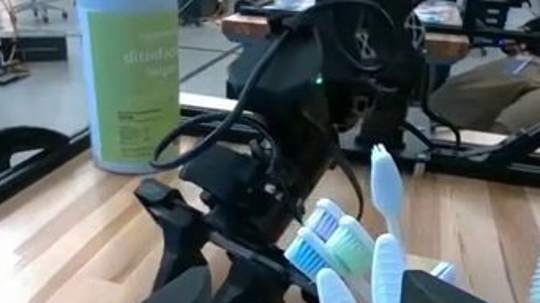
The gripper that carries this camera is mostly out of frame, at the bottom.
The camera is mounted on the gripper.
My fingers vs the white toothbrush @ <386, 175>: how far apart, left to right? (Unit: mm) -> right: 47
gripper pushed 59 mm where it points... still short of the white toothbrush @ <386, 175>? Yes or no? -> yes
